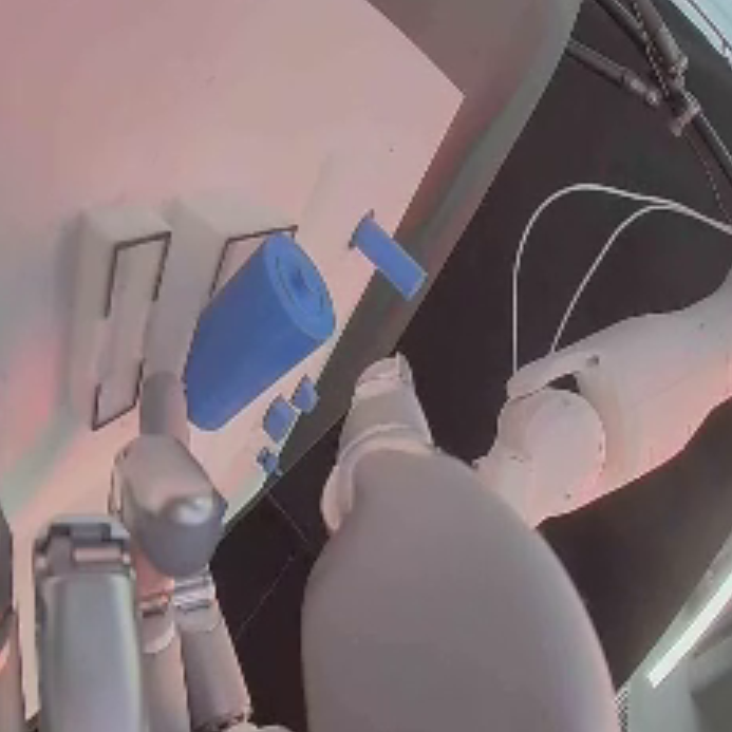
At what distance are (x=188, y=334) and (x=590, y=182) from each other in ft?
2.224

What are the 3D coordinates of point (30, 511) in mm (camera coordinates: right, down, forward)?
(-116, 37, 113)

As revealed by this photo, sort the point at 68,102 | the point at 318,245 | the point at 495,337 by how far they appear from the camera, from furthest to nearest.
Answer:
the point at 495,337 → the point at 318,245 → the point at 68,102

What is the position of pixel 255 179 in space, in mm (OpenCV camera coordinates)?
(-36, -53, 142)

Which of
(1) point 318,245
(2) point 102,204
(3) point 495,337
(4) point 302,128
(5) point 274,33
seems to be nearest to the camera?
(2) point 102,204

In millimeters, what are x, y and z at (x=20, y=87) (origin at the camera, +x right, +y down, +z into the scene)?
(-59, -46, 57)

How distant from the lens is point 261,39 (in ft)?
0.357

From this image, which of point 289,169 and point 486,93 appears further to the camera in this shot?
point 486,93

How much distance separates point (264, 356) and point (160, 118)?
0.062m

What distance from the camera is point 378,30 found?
0.514 feet

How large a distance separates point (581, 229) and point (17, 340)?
0.713 m

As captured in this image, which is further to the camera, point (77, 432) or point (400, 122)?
point (400, 122)

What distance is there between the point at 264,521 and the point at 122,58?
3.195 ft

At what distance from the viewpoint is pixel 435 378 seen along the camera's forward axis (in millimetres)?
743

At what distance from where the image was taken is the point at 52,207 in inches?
3.02

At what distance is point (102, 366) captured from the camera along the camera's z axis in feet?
0.338

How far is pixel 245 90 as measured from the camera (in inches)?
4.53

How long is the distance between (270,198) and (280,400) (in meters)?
0.149

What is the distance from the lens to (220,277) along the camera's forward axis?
0.405 ft

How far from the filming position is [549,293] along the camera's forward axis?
0.661 m

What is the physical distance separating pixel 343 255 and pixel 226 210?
13.3cm

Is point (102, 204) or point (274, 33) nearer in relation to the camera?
point (102, 204)

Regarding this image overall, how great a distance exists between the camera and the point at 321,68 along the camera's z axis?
0.141 meters
